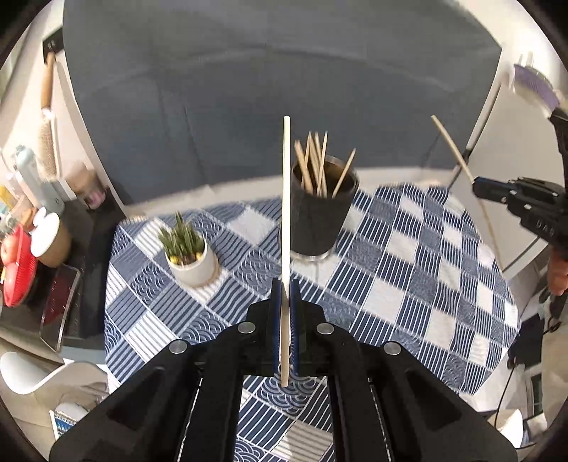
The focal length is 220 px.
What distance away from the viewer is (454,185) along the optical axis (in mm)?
768

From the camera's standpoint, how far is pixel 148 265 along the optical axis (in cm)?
36.6

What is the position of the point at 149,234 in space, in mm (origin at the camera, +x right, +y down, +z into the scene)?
(-287, 6, 407)

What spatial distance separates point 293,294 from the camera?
0.103 m

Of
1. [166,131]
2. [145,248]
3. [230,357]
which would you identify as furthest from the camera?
[145,248]

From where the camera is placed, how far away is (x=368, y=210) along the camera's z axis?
49.9cm

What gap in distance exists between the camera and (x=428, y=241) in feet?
1.500

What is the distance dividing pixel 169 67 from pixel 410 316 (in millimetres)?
628

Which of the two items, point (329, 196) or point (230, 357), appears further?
point (329, 196)

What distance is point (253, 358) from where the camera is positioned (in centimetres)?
6.7

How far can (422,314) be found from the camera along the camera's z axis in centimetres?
34.5

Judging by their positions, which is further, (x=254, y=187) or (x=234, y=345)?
(x=254, y=187)

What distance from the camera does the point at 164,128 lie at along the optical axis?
34.7 cm

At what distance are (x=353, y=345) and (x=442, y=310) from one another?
0.439 metres

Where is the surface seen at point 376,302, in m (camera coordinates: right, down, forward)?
(0.171, 0.129, 0.361)

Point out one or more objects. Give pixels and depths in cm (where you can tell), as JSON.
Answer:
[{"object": "blue checked tablecloth", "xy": [408, 270], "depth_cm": 40.6}, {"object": "pale chopstick", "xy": [286, 199], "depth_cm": 14.3}, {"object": "grey sofa", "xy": [284, 107], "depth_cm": 38.6}, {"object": "white pot", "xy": [190, 252], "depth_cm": 30.7}, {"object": "red bowl", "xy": [18, 270]}, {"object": "dark cup", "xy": [320, 217], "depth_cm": 31.4}]

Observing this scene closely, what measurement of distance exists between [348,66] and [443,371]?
0.630 m

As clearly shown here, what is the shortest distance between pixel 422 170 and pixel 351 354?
0.805 metres
